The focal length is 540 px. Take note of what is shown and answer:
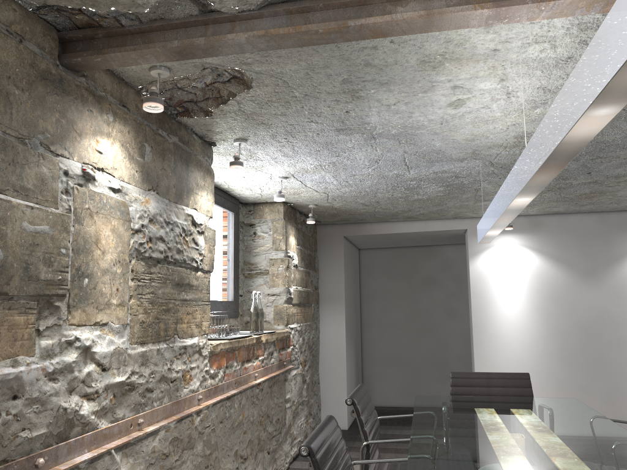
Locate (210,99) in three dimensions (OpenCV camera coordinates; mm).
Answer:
(-453, -596, 2385)

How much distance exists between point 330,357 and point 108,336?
397 cm

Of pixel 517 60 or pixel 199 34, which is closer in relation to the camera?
pixel 199 34

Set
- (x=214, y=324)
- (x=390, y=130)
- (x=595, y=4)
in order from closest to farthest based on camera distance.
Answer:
(x=595, y=4) < (x=390, y=130) < (x=214, y=324)

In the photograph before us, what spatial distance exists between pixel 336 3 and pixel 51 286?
3.99ft

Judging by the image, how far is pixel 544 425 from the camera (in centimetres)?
243

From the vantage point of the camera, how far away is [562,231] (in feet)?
17.8

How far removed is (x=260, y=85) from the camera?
7.28 feet

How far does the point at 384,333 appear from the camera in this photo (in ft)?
22.9

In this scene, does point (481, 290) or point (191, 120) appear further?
point (481, 290)

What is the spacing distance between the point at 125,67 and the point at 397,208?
11.0 feet

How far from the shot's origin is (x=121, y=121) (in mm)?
2106

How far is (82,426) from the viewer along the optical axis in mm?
1774

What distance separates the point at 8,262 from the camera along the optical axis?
1497 millimetres

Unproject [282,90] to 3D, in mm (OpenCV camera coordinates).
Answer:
(-129, -606, 2271)

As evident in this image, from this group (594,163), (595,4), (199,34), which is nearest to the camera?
(595,4)

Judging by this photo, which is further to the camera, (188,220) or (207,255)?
(207,255)

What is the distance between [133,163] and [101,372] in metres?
0.82

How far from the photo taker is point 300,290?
16.2 feet

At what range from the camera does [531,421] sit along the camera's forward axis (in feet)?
8.29

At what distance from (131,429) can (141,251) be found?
681 mm

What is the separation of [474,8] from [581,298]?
454 centimetres

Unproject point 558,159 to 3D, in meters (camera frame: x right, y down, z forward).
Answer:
(0.65, -0.20, 1.44)
